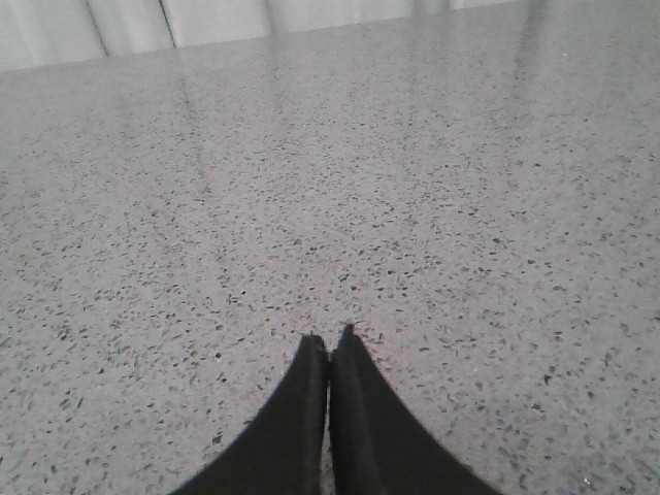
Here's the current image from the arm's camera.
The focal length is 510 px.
distance camera the speckled grey table at pixel (433, 205)

~0.245 m

Measure how far the surface at (170, 326) and the speckled grey table at pixel (433, 205) are from each other.

~0.131 m

For this image, determine the depth of the surface at (536, 363).

~0.164 m

Where along the depth axis is the surface at (400, 111), counting from the camera?

~0.344 m

